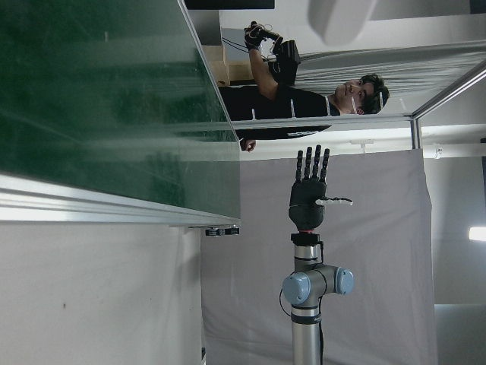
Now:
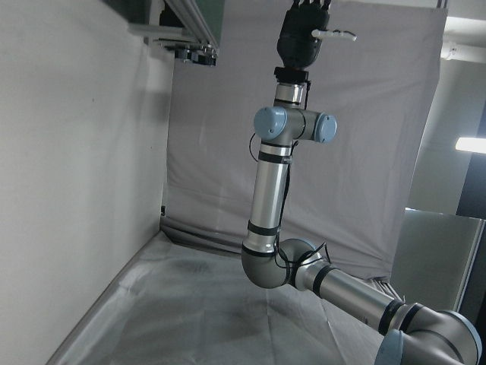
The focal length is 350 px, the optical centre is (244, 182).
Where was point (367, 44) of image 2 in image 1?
[361, 187]
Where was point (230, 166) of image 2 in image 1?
[261, 311]
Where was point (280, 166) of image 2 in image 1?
[312, 326]
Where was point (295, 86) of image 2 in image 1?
[311, 247]
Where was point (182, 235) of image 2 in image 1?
out of view
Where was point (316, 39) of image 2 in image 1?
[320, 206]
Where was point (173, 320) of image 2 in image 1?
out of view
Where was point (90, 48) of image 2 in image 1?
[147, 259]
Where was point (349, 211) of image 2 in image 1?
[383, 339]
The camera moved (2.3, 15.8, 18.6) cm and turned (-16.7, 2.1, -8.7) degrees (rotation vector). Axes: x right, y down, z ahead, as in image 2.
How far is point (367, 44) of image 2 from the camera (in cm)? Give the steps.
Match in image 1: (361, 187)
Lens distortion: small
Without the rotation = (361, 187) rotated by (16.7, -2.1, 8.7) degrees = (356, 101)
Shift in y = 101 − 44 = 57 px
Pixels from centre = 101 − 182 = -81 px
Depth = (focal length × move down − pixels from centre × move ahead) ÷ shift = (350 × 15.8 − (-81) × 18.6) ÷ 57 = (5530 − (-1506.6)) ÷ 57 = 7036.6 ÷ 57 = 123.4 cm
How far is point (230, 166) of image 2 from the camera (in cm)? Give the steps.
Match in image 1: (261, 311)
Lens distortion: small
Without the rotation = (261, 311) rotated by (16.7, -2.1, 8.7) degrees = (236, 204)
Shift in y = 204 − 166 = 38 px
Pixels from centre = 204 − 182 = 22 px
Depth = (focal length × move down − pixels from centre × move ahead) ÷ shift = (350 × 15.8 − 22 × 18.6) ÷ 38 = (5530 − 409.2) ÷ 38 = 5120.8 ÷ 38 = 134.8 cm
